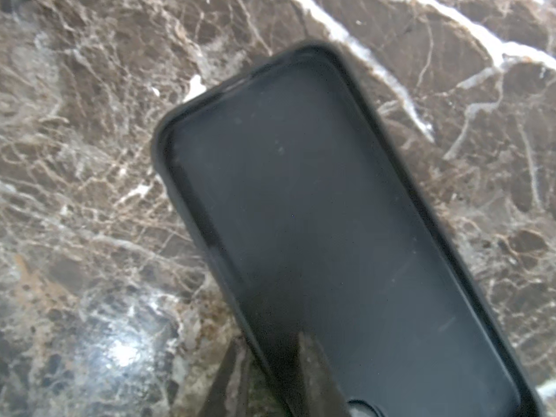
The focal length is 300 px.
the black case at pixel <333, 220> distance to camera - 10.5 cm
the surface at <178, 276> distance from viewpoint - 10.1 cm
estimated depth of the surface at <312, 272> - 10.3 cm
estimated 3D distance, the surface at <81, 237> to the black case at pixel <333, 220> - 8.5 cm
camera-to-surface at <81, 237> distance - 9.7 cm
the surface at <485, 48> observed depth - 11.8 cm
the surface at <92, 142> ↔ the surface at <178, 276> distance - 5.2 cm
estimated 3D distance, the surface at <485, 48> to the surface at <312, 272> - 11.0 cm
